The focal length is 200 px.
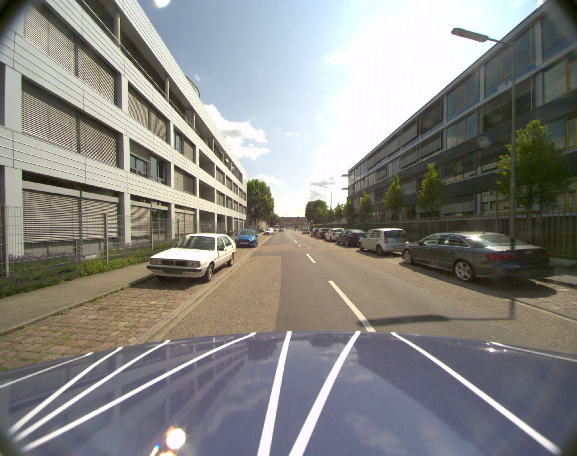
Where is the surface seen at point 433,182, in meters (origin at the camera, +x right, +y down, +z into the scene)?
(10.09, -3.35, 14.21)

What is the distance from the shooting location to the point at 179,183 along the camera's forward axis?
697 inches

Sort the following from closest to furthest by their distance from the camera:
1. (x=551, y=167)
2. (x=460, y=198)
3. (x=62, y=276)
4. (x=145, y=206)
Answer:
(x=62, y=276) → (x=551, y=167) → (x=145, y=206) → (x=460, y=198)

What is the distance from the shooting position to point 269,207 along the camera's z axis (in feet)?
178

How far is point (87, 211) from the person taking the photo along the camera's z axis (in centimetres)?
932

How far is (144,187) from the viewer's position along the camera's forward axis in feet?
42.2

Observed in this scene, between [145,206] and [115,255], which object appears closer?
[115,255]

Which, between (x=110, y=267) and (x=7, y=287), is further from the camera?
(x=110, y=267)

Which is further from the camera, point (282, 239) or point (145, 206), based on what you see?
point (282, 239)

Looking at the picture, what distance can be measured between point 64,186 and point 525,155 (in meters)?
19.9

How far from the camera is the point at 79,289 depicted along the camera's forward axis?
521cm

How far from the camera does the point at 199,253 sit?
662cm

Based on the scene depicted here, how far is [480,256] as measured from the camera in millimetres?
5369

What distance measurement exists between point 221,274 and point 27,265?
15.5 ft

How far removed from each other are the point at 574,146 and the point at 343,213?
22.4m

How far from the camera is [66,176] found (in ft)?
26.9

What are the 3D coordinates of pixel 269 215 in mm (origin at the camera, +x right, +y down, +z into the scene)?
(-5374, -3995, 54781)

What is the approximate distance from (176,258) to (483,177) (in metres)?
23.8

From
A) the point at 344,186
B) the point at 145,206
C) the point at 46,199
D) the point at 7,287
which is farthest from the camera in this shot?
the point at 344,186

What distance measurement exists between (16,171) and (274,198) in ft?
172

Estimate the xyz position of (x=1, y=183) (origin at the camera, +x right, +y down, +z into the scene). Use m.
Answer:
(-8.96, -1.45, 6.31)

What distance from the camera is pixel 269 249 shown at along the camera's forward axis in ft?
50.0

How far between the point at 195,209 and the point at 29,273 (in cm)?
1621
